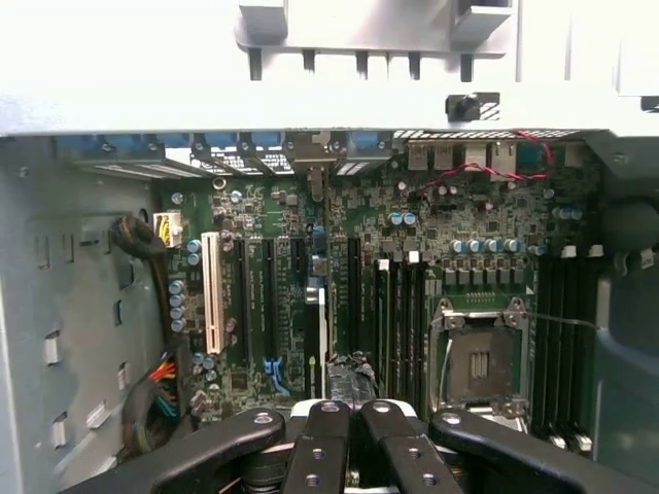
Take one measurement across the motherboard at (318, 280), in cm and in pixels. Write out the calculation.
Actual size: about 27.2 cm
Edges: (170, 283), (537, 277)
Apparent size = sqrt((537 - 170)^2 + (283 - 277)^2) = 367 px
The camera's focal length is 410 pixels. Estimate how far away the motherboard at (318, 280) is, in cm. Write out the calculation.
Depth = focal length * actual size / apparent size = 410 * 27.2 / 367 = 30.4 cm
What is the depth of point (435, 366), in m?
0.308
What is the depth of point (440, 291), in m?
0.304
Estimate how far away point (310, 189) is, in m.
0.292
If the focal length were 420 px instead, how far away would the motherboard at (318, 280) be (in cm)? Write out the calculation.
Depth = focal length * actual size / apparent size = 420 * 27.2 / 367 = 31.1 cm
